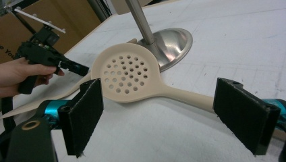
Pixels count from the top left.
Point (210, 84): more than 8.7 inches from the lens or not?
nope
Who's closer to the camera, point (151, 154) or point (93, 59)?
point (151, 154)
Let me know the depth of the perforated beige skimmer at pixel (126, 76). (Unit: inches)
about 8.8 inches
